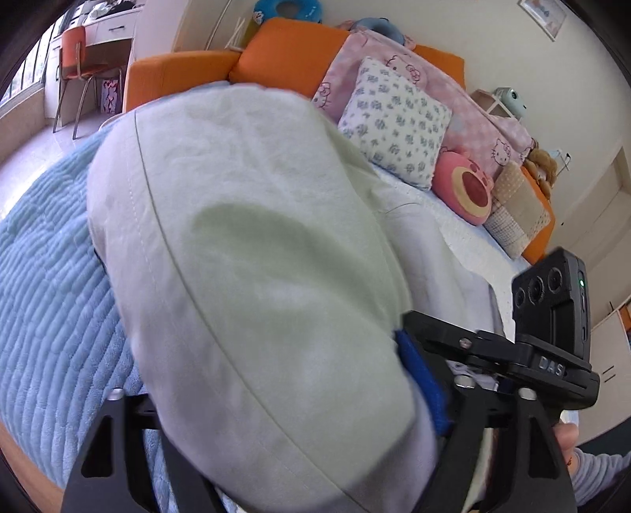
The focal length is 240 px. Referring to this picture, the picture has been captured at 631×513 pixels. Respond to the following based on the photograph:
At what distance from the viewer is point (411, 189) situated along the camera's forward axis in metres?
0.69

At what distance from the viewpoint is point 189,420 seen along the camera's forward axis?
0.178 ft

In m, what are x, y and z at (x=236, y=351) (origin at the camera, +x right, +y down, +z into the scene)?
(-0.024, 0.023, 0.066)

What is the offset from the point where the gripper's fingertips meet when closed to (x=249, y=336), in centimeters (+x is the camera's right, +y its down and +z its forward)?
(-2.1, -1.5, -6.0)

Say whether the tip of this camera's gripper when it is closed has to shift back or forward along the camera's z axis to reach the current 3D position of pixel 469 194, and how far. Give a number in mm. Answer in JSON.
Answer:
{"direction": "forward", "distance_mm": 636}

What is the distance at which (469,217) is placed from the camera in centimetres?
81.9

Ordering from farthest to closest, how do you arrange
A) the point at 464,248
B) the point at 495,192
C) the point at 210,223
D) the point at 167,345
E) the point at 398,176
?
the point at 495,192 > the point at 398,176 > the point at 464,248 > the point at 210,223 > the point at 167,345

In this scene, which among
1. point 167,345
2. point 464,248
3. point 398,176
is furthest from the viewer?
point 398,176

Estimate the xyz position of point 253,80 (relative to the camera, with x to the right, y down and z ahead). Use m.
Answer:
(-0.231, -0.684, 0.645)

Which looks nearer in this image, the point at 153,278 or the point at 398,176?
the point at 153,278

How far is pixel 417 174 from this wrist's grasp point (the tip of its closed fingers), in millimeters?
767

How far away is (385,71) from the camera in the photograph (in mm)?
574

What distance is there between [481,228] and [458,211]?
22.2 centimetres

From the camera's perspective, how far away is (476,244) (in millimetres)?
717

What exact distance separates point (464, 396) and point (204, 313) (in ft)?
0.30

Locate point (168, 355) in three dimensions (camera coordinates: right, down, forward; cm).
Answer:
(-4.6, 2.6, 6.1)

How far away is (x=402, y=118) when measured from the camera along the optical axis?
2.015 feet

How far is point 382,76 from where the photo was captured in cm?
57.2

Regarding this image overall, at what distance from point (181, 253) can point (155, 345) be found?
0.03 m

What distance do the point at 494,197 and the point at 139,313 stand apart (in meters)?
1.28

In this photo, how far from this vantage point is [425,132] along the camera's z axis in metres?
0.66

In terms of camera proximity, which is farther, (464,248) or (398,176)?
(398,176)

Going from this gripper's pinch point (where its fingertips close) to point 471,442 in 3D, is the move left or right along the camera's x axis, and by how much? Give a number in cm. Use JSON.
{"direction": "right", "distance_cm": 4.3}

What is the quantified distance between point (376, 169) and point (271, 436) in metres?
0.72

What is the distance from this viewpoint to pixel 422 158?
2.257ft

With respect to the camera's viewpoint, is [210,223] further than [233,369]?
Yes

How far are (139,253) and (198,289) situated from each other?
0.102ft
